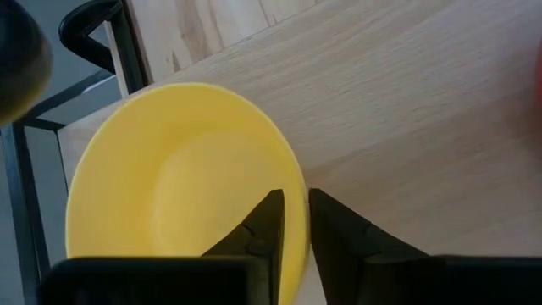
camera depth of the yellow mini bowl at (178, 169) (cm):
15
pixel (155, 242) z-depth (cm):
15
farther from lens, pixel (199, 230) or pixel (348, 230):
pixel (199, 230)
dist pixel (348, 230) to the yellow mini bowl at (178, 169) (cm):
11
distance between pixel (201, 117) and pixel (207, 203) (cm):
5
